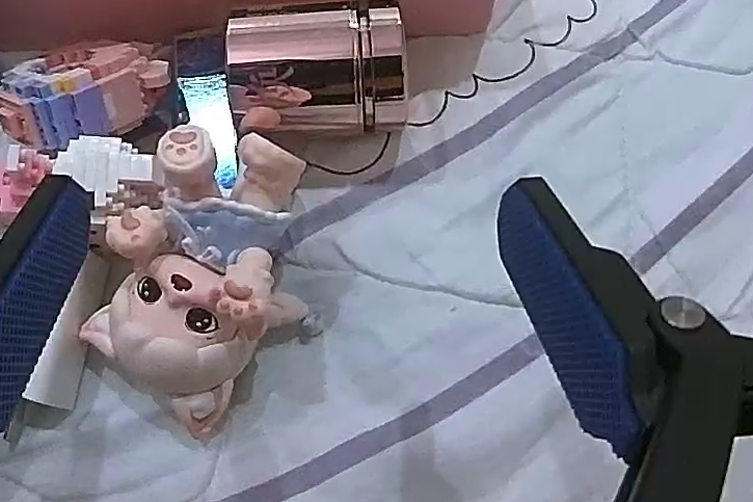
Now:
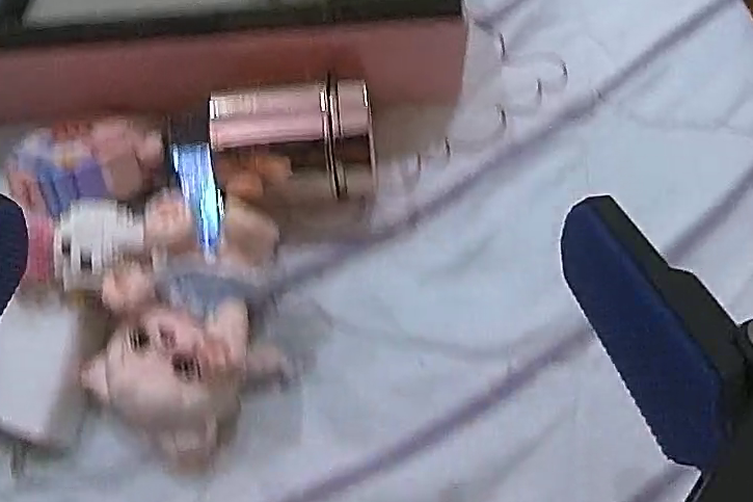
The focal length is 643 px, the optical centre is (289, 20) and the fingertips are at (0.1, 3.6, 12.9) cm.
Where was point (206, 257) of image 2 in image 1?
[222, 196]
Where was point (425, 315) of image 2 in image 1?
[456, 259]
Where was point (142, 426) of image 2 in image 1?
[150, 385]
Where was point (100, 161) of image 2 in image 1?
[101, 86]
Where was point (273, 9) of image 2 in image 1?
out of view
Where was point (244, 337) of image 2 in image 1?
[267, 286]
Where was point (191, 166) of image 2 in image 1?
[201, 93]
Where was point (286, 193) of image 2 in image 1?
[305, 125]
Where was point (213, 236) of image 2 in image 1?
[230, 172]
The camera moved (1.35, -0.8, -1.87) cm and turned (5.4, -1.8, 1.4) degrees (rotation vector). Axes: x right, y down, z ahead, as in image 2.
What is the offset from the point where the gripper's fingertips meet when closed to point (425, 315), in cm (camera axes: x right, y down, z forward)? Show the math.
Same point in image 1: (456, 259)
Lens distortion: large, but it has little effect on this depth
Corrected for the turn = (456, 259) rotated by (-5.4, 1.8, -1.4) degrees = (492, 329)
Shift in x = 492 - 425 = 67 px
Pixels from centre = 492 - 289 = 203 px
Depth = (focal length * move right - pixels from centre * move ahead) / shift = (643 * 1.35 - 203 * (-1.87)) / 67 = (868.05 - (-379.61)) / 67 = 1247.66 / 67 = 18.6 cm
Right of the camera ~ 4.3 cm
Down from the camera ~ 9.3 cm
From the fingertips = (right, down, depth) - fingertips = (4.3, 9.3, 18.6) - (0.1, 3.6, 12.9) = (4.2, 5.7, 5.7) cm
Between the fingers? no
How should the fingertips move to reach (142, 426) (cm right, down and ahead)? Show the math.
Same point in image 1: (150, 385)
Lens distortion: too large to triangulate
Estimated depth ~ 15.7 cm
Right of the camera ~ -4.3 cm
Down from the camera ~ 11.9 cm
From the fingertips = (right, down, depth) - fingertips = (-4.3, 11.9, 15.7) - (0.1, 3.6, 12.9) = (-4.4, 8.3, 2.8) cm
Between the fingers? no
